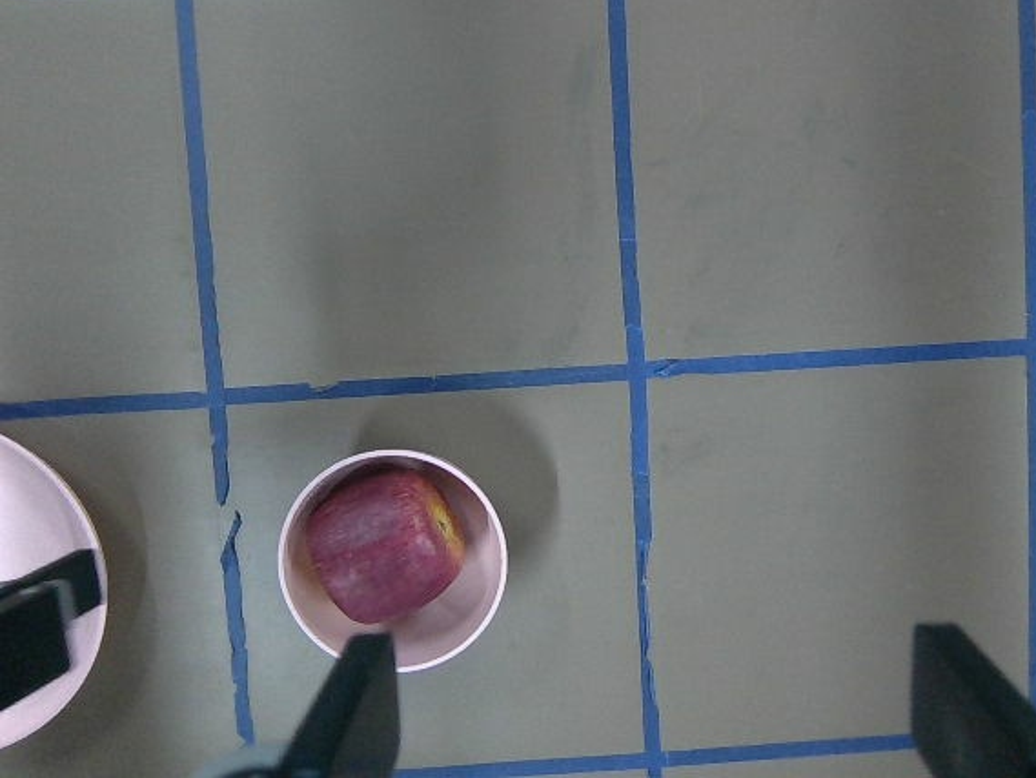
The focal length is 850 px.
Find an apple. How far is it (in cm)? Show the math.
Pixel: (386, 542)
Opposite edges: (320, 582), (448, 505)
Apparent span = sqrt((448 - 320)**2 + (582 - 505)**2) = 149 px
True span ~ 7.5 cm
Distance from the camera = focal length * true span / apparent span = 850 * 7.5 / 149 = 42.8 cm
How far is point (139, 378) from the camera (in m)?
0.483
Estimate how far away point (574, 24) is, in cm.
47.4
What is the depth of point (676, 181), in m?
0.483
